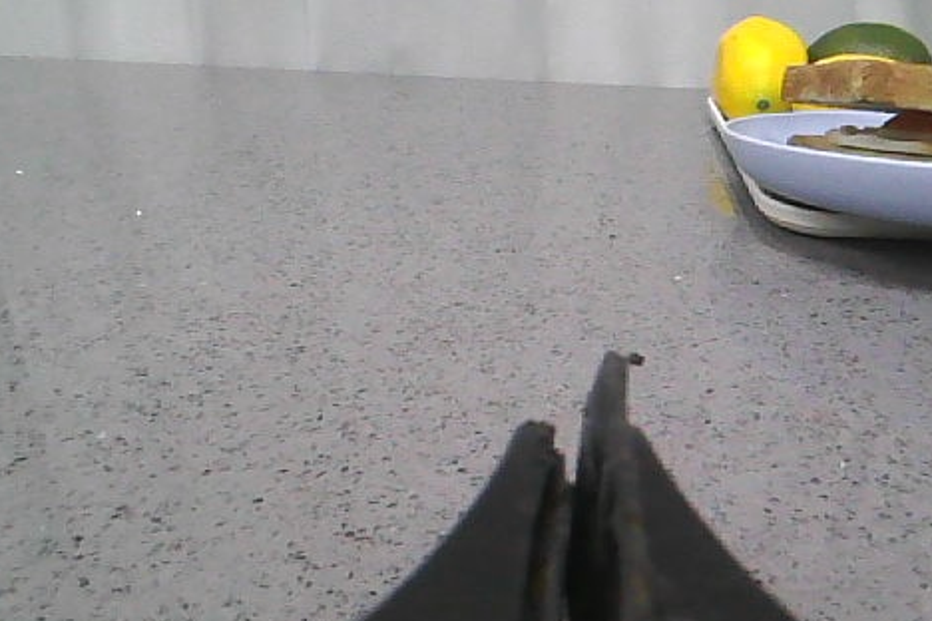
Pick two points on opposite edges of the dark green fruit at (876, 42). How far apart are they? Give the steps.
Real span ~ 7.0 cm
Opposite edges: (813, 42), (923, 42)
Span in pixels = 923 - 813 = 110 px
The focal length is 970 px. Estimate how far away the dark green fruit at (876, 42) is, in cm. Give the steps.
Distance from the camera = focal length * real span / span in pixels = 970 * 7.0 / 110 = 61.7 cm
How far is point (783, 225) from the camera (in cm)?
46.8
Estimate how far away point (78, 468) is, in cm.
27.0
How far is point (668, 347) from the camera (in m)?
0.352
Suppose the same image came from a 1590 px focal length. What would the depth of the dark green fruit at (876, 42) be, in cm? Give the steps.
Distance from the camera = focal length * real span / span in pixels = 1590 * 7.0 / 110 = 101.2 cm
